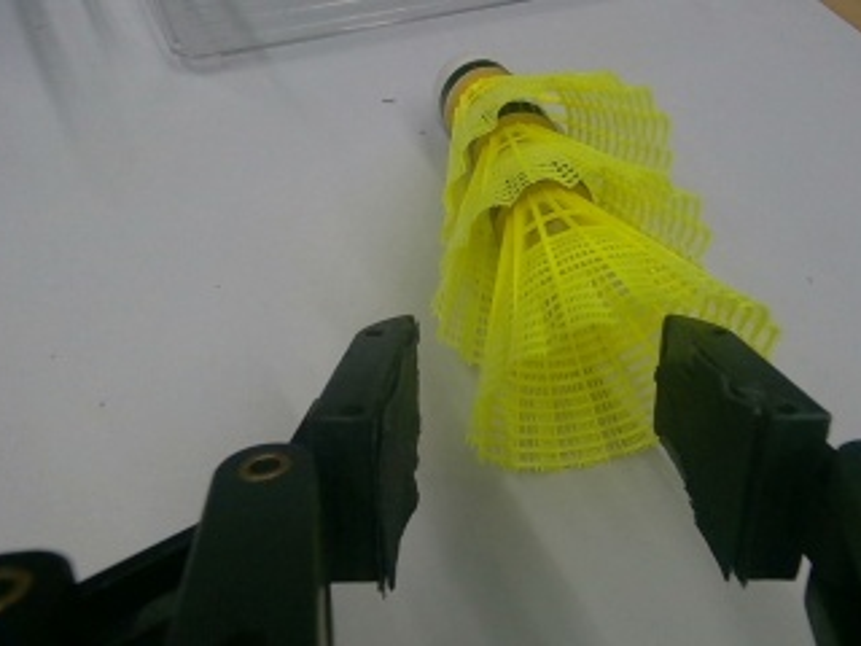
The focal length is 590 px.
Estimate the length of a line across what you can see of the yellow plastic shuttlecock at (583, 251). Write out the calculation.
Actual size ≈ 10.2 cm
Edges: (531, 76), (642, 447)
Apparent size = √((642 - 531)² + (447 - 76)²) = 387 px
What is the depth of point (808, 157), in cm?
22.9
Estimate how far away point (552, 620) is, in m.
0.127
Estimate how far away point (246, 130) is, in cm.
18.8
